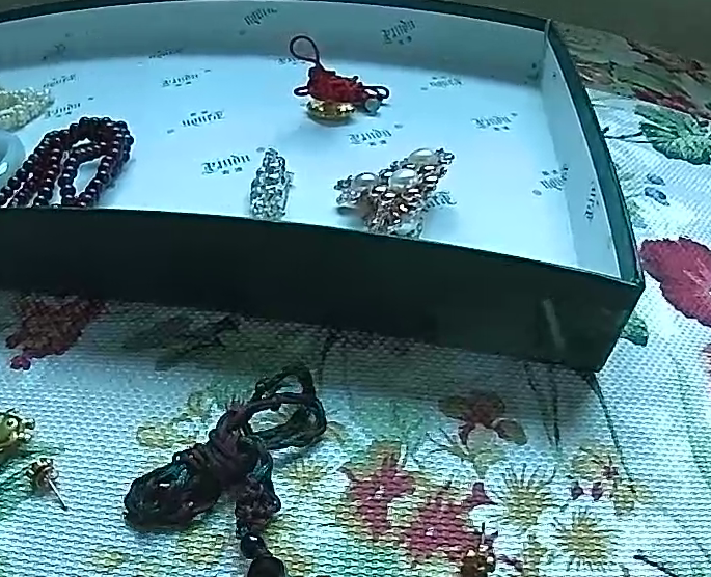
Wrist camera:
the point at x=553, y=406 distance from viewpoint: 0.164 m
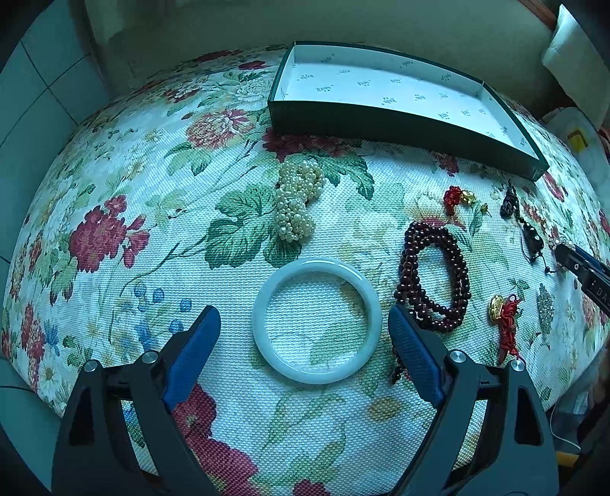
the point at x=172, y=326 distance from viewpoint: 0.120 m
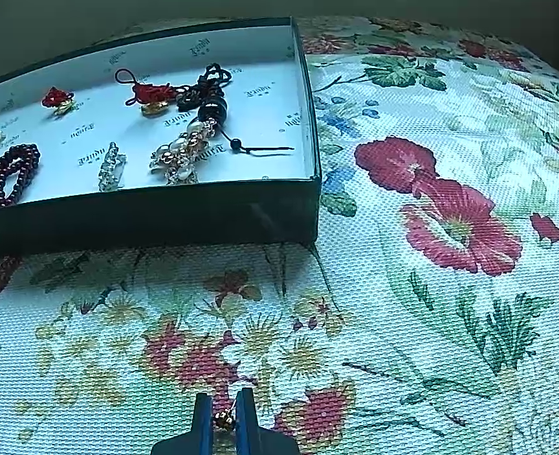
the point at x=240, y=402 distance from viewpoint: 0.105 m
